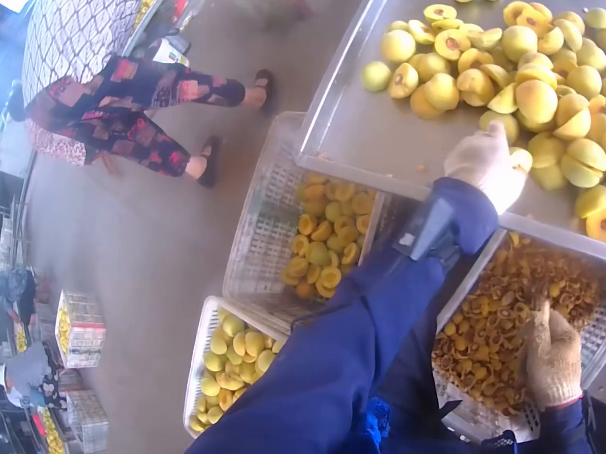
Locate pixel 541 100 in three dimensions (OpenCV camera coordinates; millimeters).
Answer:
(318, -172, 298)

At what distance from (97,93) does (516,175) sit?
921mm

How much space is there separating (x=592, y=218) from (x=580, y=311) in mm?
382

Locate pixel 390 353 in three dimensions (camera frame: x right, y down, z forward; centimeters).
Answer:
(9.2, 14.3, 31.4)

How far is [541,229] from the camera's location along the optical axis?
310mm

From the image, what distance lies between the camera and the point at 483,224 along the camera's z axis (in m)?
0.299

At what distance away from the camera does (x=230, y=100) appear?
1.029 metres

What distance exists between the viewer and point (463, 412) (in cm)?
51.4

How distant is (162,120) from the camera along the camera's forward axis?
5.673 ft

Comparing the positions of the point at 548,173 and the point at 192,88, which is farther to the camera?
the point at 192,88

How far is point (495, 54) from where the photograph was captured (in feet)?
1.268

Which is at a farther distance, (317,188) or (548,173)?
(317,188)

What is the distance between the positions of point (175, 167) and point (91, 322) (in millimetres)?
1301

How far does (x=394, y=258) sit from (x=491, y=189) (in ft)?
0.467

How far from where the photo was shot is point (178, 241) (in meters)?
1.286

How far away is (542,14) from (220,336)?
3.520 feet

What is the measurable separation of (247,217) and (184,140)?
980 millimetres

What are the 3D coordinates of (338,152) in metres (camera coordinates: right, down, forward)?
(0.062, -0.133, 0.542)

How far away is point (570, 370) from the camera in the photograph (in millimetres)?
236

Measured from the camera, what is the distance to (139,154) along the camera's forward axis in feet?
3.257

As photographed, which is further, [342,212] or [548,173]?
[342,212]
